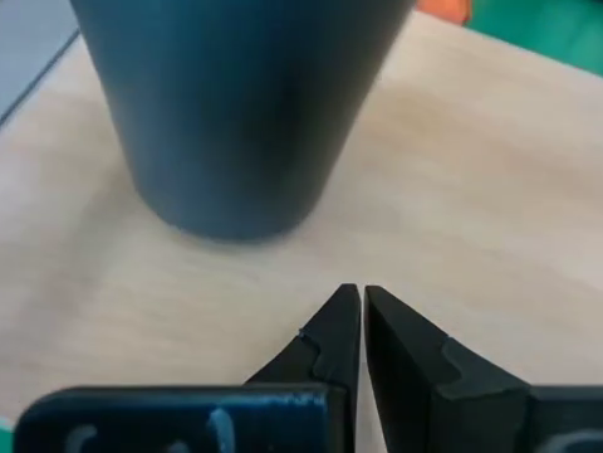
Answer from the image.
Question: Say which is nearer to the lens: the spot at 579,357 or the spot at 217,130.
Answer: The spot at 217,130

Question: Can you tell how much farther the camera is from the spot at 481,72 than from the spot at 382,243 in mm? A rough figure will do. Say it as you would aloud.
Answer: Forty-four millimetres

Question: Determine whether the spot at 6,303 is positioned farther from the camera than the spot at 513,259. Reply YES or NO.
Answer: NO

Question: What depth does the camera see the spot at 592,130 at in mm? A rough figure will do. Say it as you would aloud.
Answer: One hundred sixty-one millimetres

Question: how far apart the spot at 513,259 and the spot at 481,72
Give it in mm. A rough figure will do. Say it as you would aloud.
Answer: Eighty-seven millimetres

